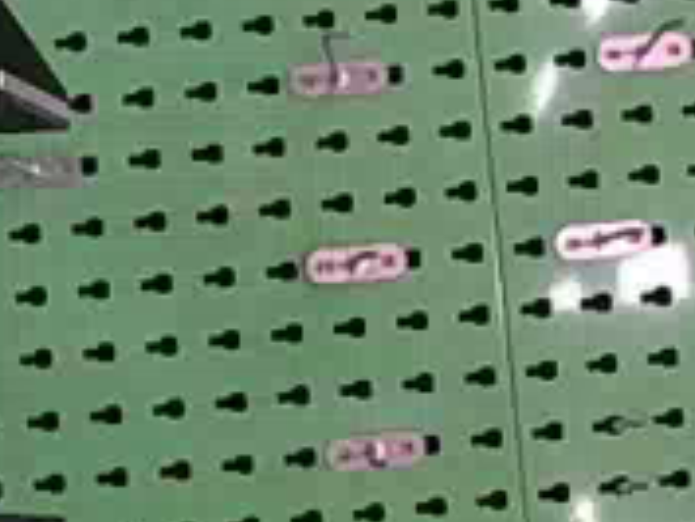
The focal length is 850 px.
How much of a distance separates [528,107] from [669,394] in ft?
0.884

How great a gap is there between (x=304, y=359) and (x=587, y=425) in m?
0.243

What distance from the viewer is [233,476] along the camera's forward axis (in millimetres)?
702

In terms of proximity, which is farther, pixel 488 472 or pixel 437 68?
pixel 437 68

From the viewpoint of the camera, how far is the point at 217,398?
711 millimetres

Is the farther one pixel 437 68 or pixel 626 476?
pixel 437 68

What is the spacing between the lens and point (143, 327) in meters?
0.718

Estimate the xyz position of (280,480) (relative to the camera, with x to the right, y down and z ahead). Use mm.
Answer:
(-54, 183, 702)

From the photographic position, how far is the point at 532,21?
71.7cm

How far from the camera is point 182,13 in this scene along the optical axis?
0.735m

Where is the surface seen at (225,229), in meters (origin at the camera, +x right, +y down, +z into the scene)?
(-0.099, -0.025, 0.719)

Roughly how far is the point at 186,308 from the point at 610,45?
41.8cm

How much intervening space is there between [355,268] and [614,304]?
220mm

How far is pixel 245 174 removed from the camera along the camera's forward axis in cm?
72.2

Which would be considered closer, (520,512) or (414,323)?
(520,512)

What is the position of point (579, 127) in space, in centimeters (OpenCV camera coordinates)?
(20.4, -11.7, 73.8)

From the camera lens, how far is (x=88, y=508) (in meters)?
0.710

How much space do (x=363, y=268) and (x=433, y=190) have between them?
8.8 centimetres

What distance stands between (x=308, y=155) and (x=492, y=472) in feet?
1.007

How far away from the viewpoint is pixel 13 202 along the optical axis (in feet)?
2.401

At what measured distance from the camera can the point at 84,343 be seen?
0.720m
